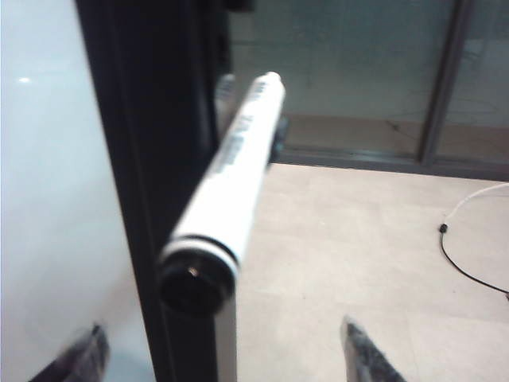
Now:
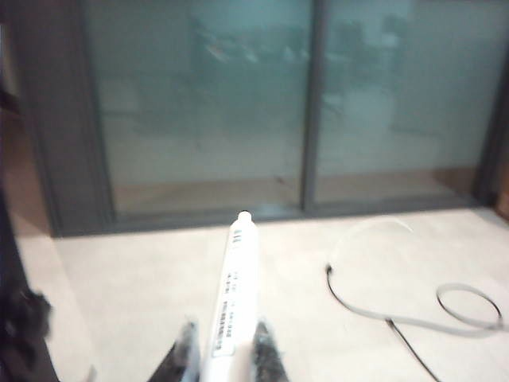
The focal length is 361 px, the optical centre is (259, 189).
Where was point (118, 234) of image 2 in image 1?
hidden
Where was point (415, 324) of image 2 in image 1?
out of view
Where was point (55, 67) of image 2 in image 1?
out of view
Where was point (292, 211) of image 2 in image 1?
[406, 161]
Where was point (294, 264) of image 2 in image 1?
[402, 217]
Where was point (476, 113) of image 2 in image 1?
out of view
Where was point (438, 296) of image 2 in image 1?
out of view
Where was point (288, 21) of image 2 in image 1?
out of view
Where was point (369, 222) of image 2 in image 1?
[499, 187]
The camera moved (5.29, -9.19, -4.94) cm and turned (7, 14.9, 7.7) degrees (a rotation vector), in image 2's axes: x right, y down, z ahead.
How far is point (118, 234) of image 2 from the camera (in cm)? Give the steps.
Match in image 1: hidden, so can't triangulate
Depth by eye ≈ 180.2 cm
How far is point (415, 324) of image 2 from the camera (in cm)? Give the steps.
Match in image 1: out of view, so can't triangulate
Depth by eye ≈ 133.9 cm
